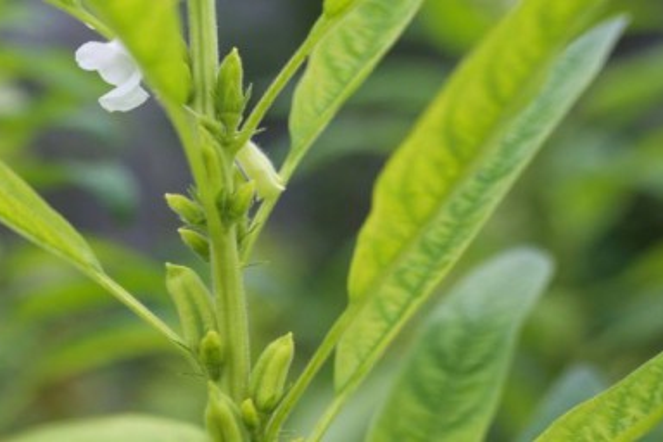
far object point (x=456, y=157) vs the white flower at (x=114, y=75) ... the white flower at (x=114, y=75)
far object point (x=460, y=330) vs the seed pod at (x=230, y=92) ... point (x=460, y=330)
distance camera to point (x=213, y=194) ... 55.3 cm
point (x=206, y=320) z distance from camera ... 57.3 cm
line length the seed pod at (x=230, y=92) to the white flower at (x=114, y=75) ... 3.5 cm
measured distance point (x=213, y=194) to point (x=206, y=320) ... 3.8 cm
